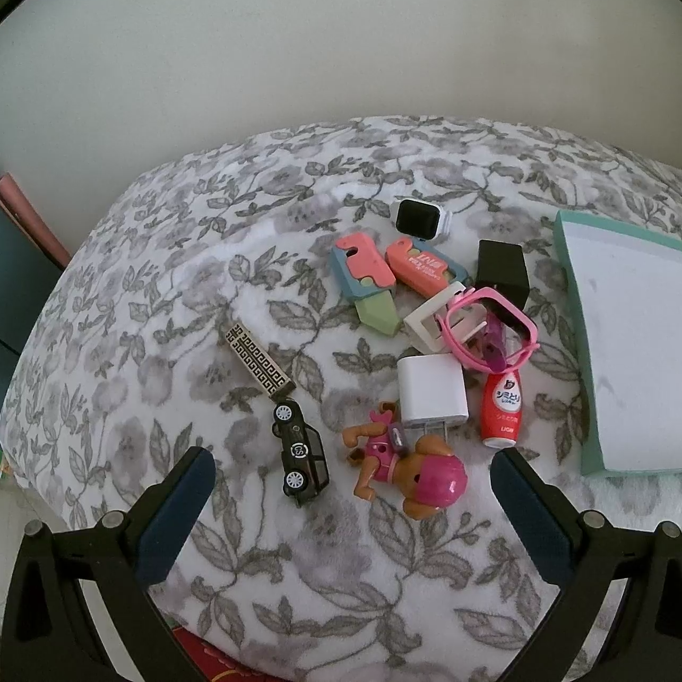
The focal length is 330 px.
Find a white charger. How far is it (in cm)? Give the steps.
Pixel: (431, 391)
Endpoints: (399, 397), (465, 393)
Size in pixels = sqrt((465 - 399)^2 + (397 - 393)^2) = 66 px
Physical size ≈ 4.2 cm
Depth = focal length * physical size / size in pixels = 330 * 4.2 / 66 = 21.0 cm
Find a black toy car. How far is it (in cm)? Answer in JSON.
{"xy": [302, 459], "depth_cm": 18.8}
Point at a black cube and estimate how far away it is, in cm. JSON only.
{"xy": [504, 271], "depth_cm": 22.1}
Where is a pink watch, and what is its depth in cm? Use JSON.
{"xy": [491, 332], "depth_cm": 18.6}
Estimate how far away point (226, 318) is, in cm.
29.2
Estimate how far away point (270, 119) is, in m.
0.500
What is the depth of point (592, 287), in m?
0.226
